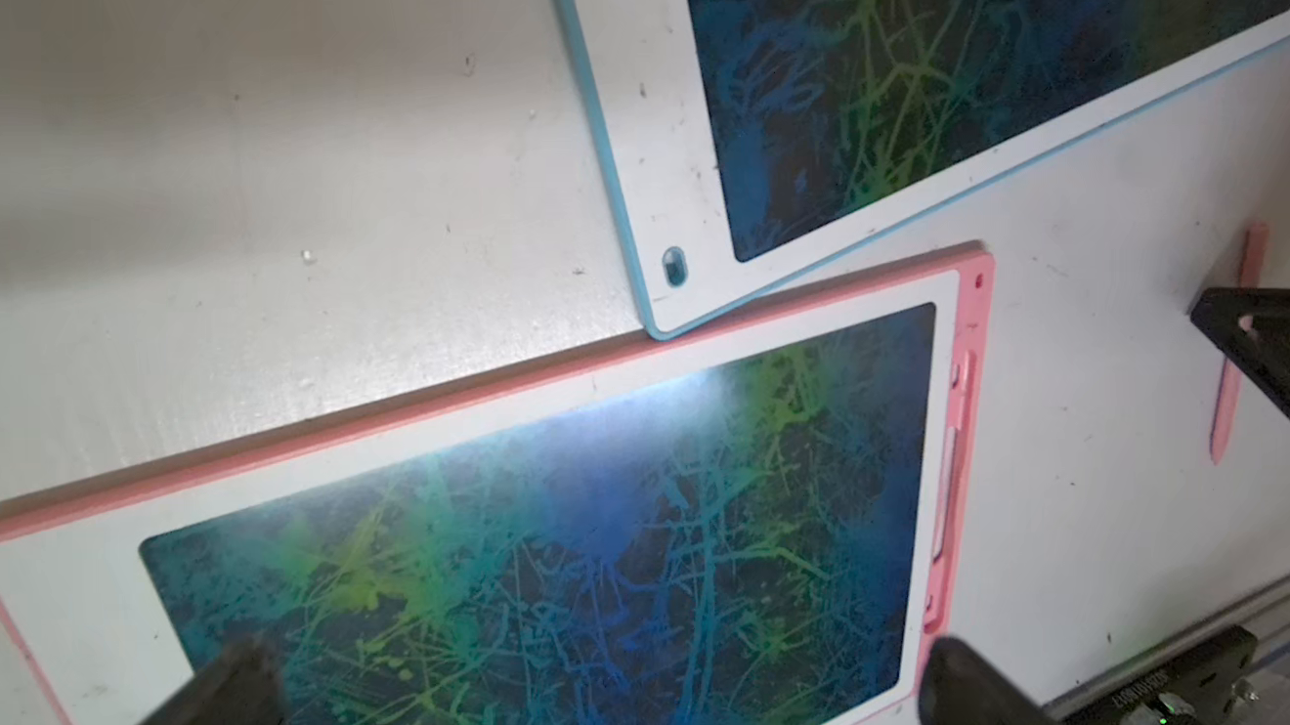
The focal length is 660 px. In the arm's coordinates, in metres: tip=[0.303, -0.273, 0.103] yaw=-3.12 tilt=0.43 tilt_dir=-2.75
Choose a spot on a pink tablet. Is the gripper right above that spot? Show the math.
Pink tablet: pixel (548, 530)
Where the gripper would land: (468, 408)
Gap right in the picture ~ 0.021 m
Gap up in the picture ~ -0.041 m
Picture right, in the arm's axes = (cos(yaw), sin(yaw)) = (cos(-3.12), sin(-3.12)) = (-1.000, -0.022)
Picture up, in the arm's axes = (-sin(yaw), cos(yaw)) = (0.022, -1.000)
Move = gap right * picture right + gap up * picture up = 0.021 * (-1.000, -0.022) + (-0.041) * (0.022, -1.000) = (-0.022, 0.041) m
New position = tip + move = (0.303, -0.273) + (-0.022, 0.041) = (0.281, -0.232) m
Distance to move = sqrt((-0.022)**2 + 0.041**2) = 0.047 m
Lined up (within 0.02 m)? 0.047 >= 0.02, so no
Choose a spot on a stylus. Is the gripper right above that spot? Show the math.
Stylus: pixel (1226, 415)
Where the gripper would land: (468, 408)
Gap right in the picture ~ 0.366 m
Gap up in the picture ~ -0.071 m
Picture right, in the arm's axes = (cos(yaw), sin(yaw)) = (cos(-3.12), sin(-3.12)) = (-1.000, -0.022)
Picture up, in the arm's axes = (-sin(yaw), cos(yaw)) = (0.022, -1.000)
Move = gap right * picture right + gap up * picture up = 0.366 * (-1.000, -0.022) + (-0.071) * (0.022, -1.000) = (-0.368, 0.063) m
New position = tip + move = (0.303, -0.273) + (-0.368, 0.063) = (-0.065, -0.210) m
Distance to move = sqrt((-0.368)**2 + 0.063**2) = 0.373 m
Lined up (within 0.02 m)? 0.373 >= 0.02, so no
